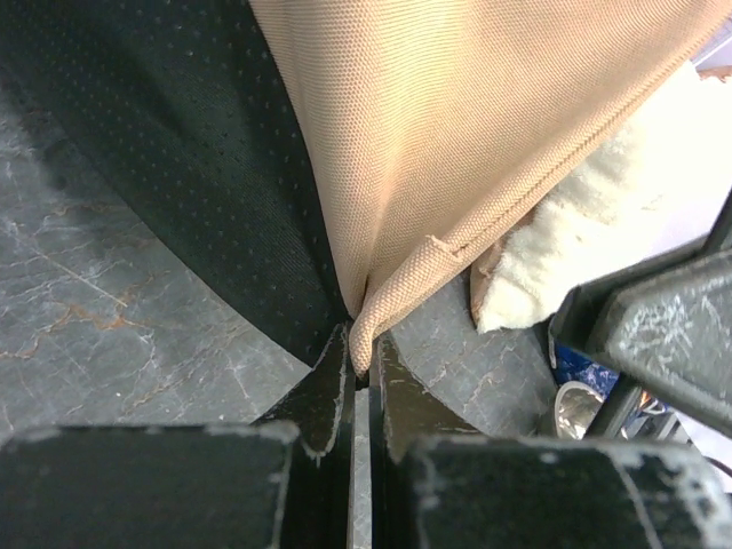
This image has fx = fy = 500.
Prompt: Depth reading at point (x=184, y=470)?
[1] 3 centimetres [2] 2 centimetres
Response: 1

Prompt: Determine whether point (x=84, y=177) is positioned at a distance of less than 20 centimetres from the camera.
[1] Yes [2] No
Response: 2

Prompt: Point (x=499, y=246) closer than point (x=478, y=216)?
[1] Yes [2] No
Response: 2

Prompt: Point (x=419, y=325): more than 20 centimetres from the lens or not?
[1] Yes [2] No
Response: 1

Prompt: Estimate how far from the lens point (x=292, y=337) is.
[1] 17 centimetres [2] 30 centimetres
Response: 1

Prompt: How far from point (x=499, y=246) is point (x=84, y=177)?
[1] 117 centimetres [2] 66 centimetres [3] 21 centimetres [4] 37 centimetres
Response: 4

Prompt: In this picture, how far from the camera is point (x=539, y=414)?
[1] 83 centimetres [2] 52 centimetres [3] 33 centimetres
Response: 2

